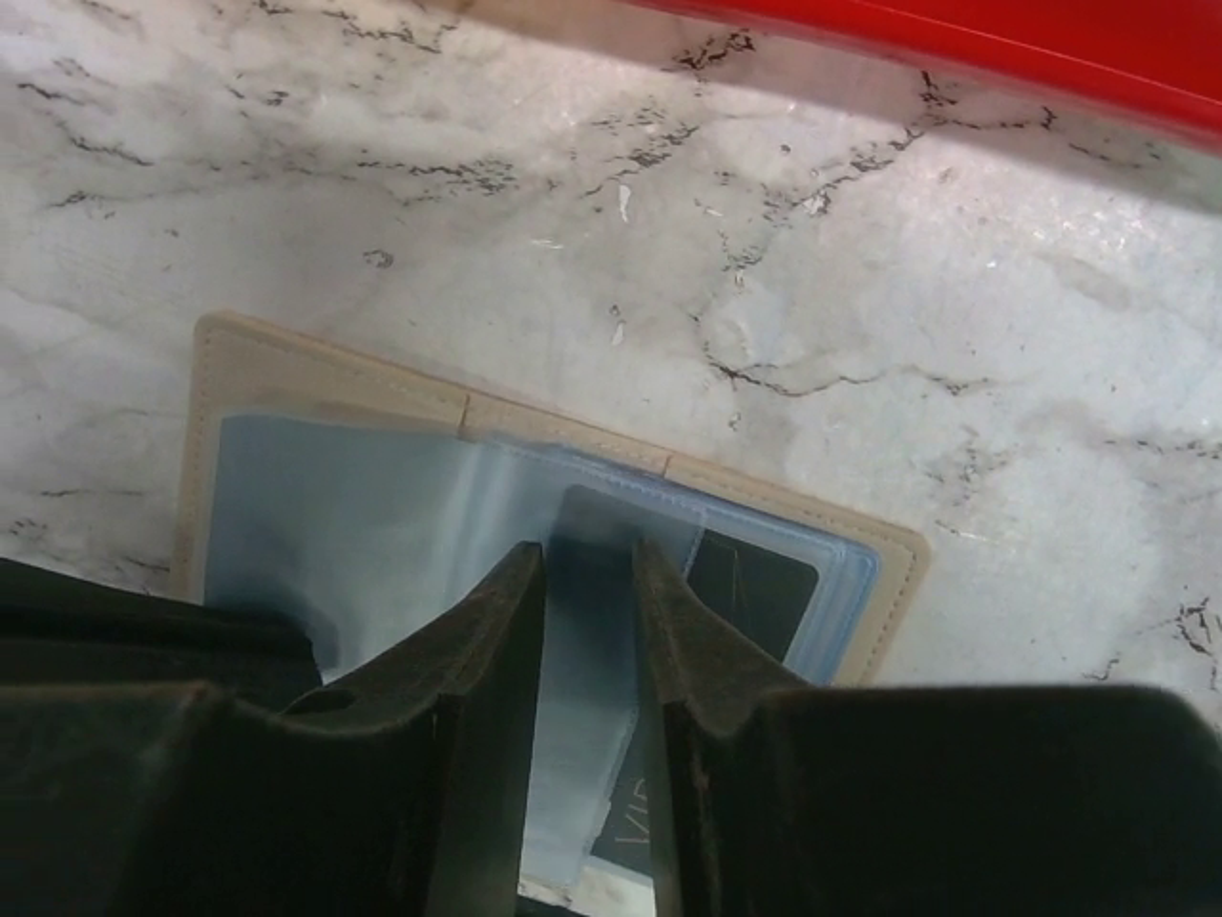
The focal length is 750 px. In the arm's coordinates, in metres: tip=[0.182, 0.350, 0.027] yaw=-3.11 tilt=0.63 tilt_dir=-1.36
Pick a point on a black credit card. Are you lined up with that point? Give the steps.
Black credit card: at (760, 585)
Going straight down, the gripper lands at: (595, 540)
Gap right in the image ≈ 0.035 m
Gap up in the image ≈ -0.009 m
Image right, in the arm's axes = (cos(yaw), sin(yaw)) = (cos(-3.11), sin(-3.11)) = (-1.000, -0.032)
Image up, in the arm's axes = (-sin(yaw), cos(yaw)) = (0.032, -1.000)
Move = gap right * image right + gap up * image up = 0.035 * (-1.000, -0.032) + (-0.009) * (0.032, -1.000) = (-0.035, 0.008) m
Goal = tip + move = (0.182, 0.350) + (-0.035, 0.008) = (0.147, 0.358) m
Length of the move = sqrt((-0.035)^2 + 0.008^2) = 0.036 m
Lined up (within 0.02 m)? 0.036 >= 0.02, so no
